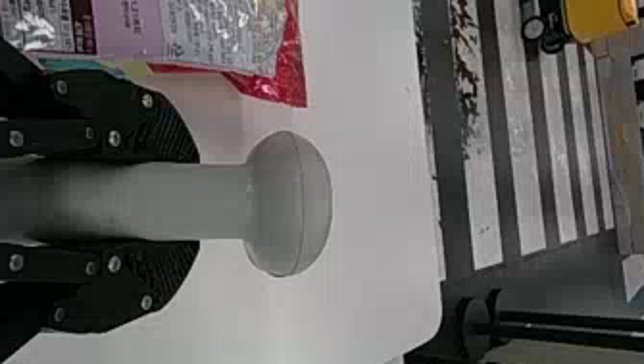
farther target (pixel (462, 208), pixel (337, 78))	pixel (462, 208)
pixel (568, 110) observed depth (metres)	4.07
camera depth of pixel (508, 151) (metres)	2.82
